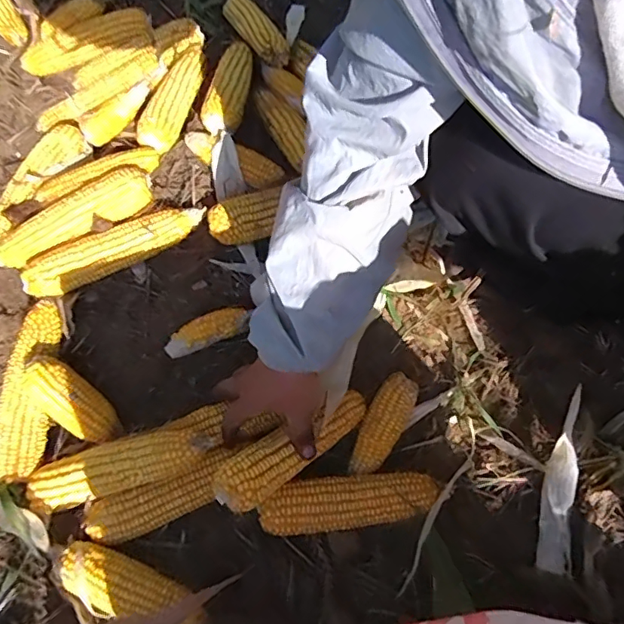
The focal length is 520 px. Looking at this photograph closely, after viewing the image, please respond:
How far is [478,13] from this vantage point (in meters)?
0.218

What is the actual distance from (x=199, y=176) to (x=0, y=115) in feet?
1.074

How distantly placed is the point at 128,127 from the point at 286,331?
1.518ft

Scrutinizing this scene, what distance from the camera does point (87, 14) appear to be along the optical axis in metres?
0.792

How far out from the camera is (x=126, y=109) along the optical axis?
2.390ft

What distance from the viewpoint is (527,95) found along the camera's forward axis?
23.3 cm

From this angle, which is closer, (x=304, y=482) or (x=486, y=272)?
(x=304, y=482)

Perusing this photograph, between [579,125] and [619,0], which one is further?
[579,125]

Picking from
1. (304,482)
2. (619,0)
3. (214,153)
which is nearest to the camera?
(619,0)

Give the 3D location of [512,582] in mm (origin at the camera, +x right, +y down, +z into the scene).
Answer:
(190, 257, 497)

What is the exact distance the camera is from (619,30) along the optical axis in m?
0.209

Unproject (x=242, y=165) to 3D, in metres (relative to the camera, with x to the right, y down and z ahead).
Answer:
(-0.087, -0.184, 0.655)

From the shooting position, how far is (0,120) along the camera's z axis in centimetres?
75.0

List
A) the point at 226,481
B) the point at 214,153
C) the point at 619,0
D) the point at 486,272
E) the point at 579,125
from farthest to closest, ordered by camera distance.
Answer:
the point at 214,153, the point at 486,272, the point at 226,481, the point at 579,125, the point at 619,0

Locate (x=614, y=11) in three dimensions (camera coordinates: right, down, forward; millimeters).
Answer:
(119, -118, 206)

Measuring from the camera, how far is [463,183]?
1.086ft

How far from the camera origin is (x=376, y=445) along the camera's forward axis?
55.8cm

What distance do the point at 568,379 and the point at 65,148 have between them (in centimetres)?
67.6

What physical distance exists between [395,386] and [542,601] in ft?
0.789

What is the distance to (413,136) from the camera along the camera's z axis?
322 millimetres

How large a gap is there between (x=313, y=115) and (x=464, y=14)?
15.0cm

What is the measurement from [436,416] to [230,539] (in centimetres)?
25.7

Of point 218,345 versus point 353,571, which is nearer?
point 353,571
